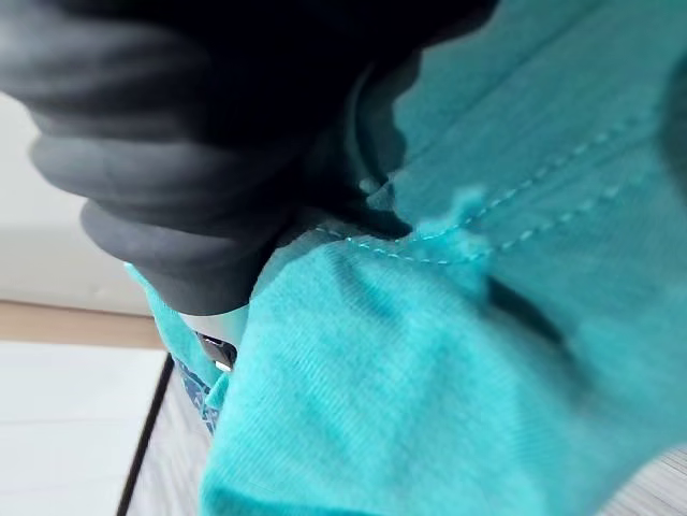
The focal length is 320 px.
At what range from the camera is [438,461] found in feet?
0.18

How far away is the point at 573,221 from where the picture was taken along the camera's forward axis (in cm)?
5.3

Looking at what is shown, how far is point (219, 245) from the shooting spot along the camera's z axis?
0.224ft

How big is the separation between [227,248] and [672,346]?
78mm

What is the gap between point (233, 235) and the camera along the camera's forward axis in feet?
0.22

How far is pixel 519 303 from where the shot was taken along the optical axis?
57 millimetres

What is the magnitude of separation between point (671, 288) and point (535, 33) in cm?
4.2

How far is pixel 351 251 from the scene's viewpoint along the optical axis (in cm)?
6.6

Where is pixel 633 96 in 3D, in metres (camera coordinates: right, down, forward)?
(0.043, -0.025, 0.045)

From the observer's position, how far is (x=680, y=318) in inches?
1.87

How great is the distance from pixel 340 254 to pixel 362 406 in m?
0.03

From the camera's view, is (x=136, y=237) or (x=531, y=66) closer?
(x=531, y=66)

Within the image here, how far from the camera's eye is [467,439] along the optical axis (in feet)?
0.18

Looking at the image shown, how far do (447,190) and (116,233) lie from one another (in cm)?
6.8

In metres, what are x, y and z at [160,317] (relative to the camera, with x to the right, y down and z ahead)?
(-0.061, 0.016, 0.117)

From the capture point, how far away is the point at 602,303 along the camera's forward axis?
52 mm

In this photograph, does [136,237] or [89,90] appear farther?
[136,237]

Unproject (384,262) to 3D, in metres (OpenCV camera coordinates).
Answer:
(0.010, -0.002, 0.064)
